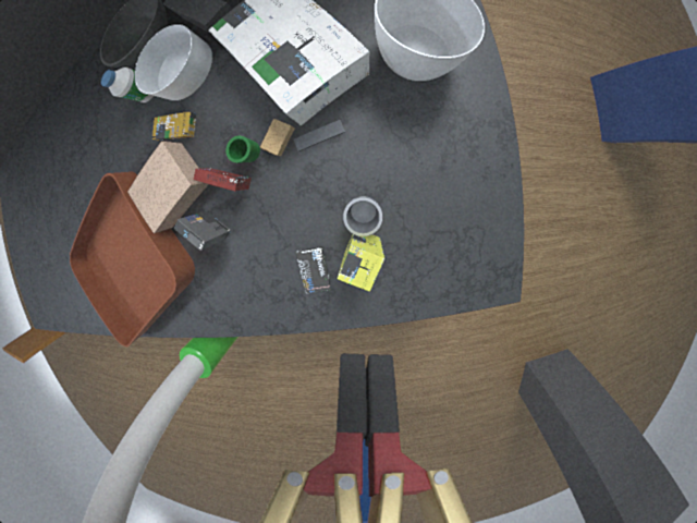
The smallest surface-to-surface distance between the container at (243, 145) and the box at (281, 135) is 6 millimetres.
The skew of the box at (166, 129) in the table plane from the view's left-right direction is 6 degrees.
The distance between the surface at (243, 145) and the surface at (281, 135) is 72 millimetres.
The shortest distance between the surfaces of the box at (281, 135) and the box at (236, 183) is 54 millimetres.
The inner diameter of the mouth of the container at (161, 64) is 131 millimetres.
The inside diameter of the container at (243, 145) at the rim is 33 millimetres.
